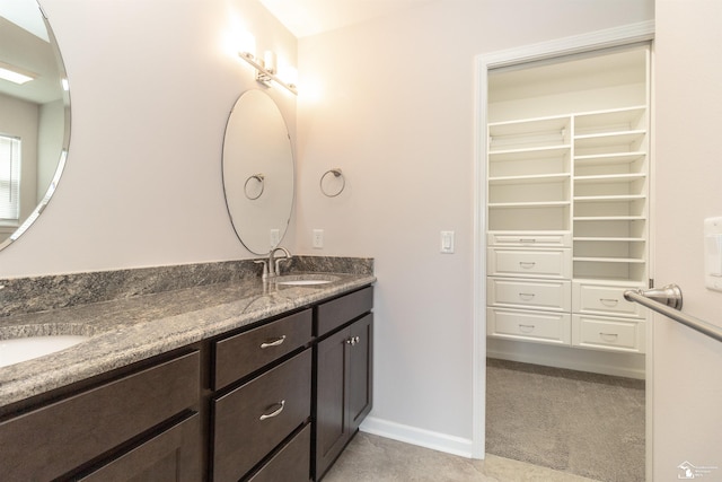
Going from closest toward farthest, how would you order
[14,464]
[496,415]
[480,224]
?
[14,464] < [480,224] < [496,415]

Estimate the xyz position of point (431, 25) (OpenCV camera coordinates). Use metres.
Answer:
(0.41, -1.24, 1.81)

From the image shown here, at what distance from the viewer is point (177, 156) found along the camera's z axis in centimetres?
136

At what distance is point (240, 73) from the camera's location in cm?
169

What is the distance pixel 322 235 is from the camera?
6.81 feet

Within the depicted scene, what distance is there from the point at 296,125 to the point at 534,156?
2.17 metres

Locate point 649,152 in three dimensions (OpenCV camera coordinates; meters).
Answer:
(1.39, -0.43, 1.52)

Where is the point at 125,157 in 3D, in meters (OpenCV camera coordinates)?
(-0.88, -0.31, 1.17)

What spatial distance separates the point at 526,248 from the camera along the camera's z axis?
105 inches

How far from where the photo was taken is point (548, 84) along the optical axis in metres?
2.87

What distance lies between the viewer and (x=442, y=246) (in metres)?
1.76

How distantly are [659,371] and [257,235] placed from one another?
5.72ft

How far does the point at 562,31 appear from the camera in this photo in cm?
157

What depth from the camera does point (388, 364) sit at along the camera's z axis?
1.87m

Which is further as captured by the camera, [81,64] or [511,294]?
[511,294]

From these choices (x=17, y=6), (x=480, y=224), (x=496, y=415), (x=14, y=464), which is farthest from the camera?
(x=496, y=415)

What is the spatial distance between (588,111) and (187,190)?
3.26 m

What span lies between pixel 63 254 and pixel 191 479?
0.79 m

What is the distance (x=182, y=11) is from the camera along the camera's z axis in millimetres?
1368

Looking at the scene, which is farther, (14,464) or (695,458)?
(695,458)

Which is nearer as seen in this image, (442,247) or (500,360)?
(442,247)

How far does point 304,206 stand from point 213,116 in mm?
775

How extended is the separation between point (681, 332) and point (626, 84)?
3.00 metres
